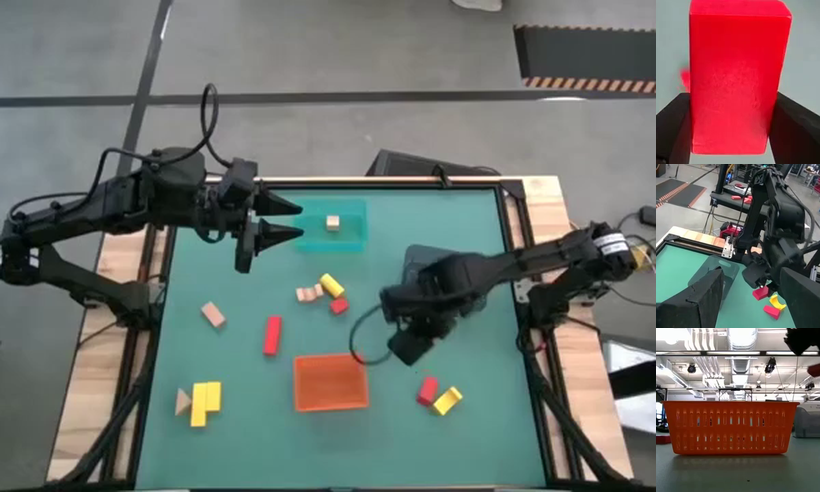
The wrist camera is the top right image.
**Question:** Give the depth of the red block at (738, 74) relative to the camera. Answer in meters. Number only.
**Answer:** 0.088

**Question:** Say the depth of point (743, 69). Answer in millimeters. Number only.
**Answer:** 87

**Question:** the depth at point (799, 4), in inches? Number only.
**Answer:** 8.8

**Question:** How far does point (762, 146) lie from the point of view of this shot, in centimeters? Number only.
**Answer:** 10.6

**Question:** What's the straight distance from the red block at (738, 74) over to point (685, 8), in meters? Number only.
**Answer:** 0.164

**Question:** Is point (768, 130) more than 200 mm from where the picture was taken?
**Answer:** No.

